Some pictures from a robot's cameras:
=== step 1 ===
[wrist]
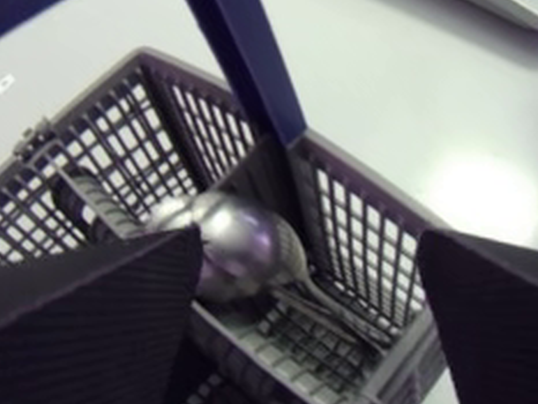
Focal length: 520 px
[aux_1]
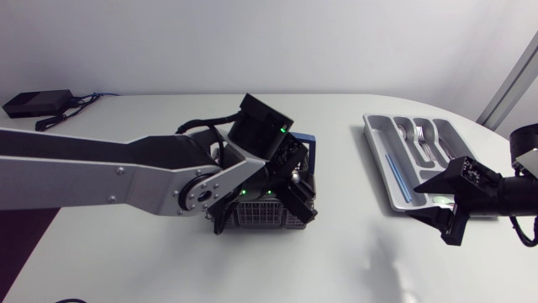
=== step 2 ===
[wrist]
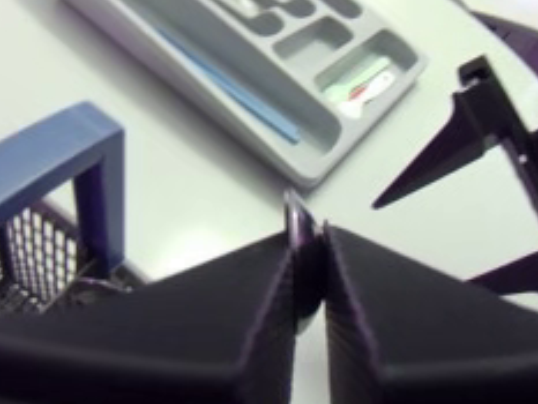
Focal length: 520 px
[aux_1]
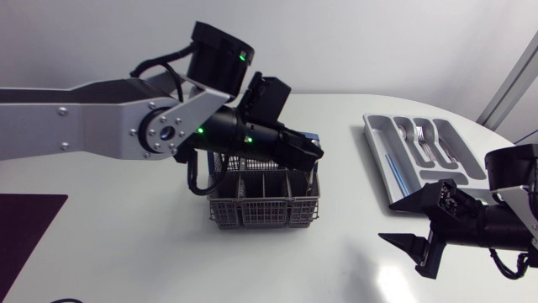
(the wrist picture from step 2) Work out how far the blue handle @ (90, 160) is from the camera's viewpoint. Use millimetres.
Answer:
approximately 142 mm
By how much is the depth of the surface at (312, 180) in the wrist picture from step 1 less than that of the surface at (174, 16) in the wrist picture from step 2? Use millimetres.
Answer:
326 mm
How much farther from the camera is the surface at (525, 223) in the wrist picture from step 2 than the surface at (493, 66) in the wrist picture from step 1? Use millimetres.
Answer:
192 mm
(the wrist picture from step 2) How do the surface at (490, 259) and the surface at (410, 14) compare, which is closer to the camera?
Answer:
the surface at (490, 259)
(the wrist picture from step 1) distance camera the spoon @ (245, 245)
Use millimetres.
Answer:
approximately 152 mm
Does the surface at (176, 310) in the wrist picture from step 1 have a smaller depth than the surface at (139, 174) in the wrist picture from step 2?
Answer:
yes
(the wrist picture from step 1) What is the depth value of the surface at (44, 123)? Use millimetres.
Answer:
approximately 184 mm
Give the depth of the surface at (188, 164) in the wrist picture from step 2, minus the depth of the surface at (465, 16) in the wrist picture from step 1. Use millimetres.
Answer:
83 mm
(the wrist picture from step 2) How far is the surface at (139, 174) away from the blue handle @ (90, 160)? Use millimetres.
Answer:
approximately 258 mm
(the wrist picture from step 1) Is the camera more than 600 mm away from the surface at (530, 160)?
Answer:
no
